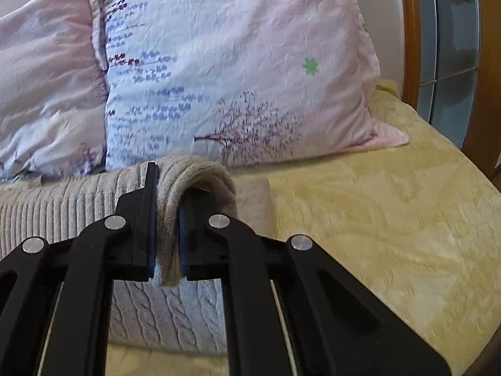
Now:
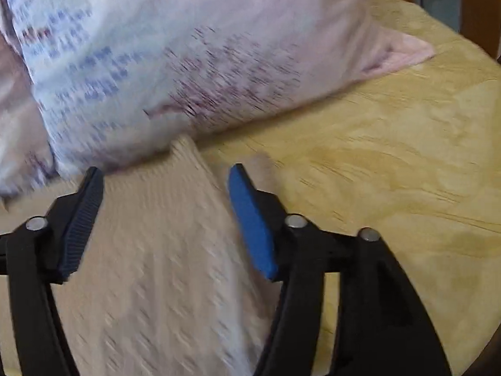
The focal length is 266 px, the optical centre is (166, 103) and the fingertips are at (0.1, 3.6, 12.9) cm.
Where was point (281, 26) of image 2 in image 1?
[296, 102]
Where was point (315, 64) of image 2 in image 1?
[312, 131]
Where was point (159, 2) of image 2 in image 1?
[224, 67]
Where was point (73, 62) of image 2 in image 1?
[153, 89]
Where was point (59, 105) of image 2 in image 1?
[129, 116]
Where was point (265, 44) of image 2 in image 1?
[283, 111]
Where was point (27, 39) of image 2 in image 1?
[117, 60]
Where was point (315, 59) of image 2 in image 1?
[313, 128]
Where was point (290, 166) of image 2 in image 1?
[281, 194]
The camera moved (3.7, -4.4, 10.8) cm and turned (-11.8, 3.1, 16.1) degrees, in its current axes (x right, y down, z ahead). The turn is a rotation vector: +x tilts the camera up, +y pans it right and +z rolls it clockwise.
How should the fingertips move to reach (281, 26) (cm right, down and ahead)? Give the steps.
In image 1: (296, 102)
Lens distortion: too large to triangulate
Estimated depth: about 19.6 cm
Right of the camera: about 9.4 cm
Down from the camera: about -6.2 cm
From the fingertips = (right, down, depth) - fingertips = (9.4, -6.2, 19.6) - (0.1, 3.6, 12.9) = (9.3, -9.8, 6.7) cm
If I closed now, would that point be between the fingertips? no
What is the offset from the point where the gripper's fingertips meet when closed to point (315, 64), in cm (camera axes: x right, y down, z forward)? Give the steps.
In image 1: (312, 131)
Lens distortion: too large to triangulate
Estimated depth: about 20.5 cm
Right of the camera: about 13.0 cm
Down from the camera: about -3.3 cm
From the fingertips = (right, down, depth) - fingertips = (13.0, -3.3, 20.5) - (0.1, 3.6, 12.9) = (12.9, -6.9, 7.6) cm
If I closed now, would that point be between the fingertips? no
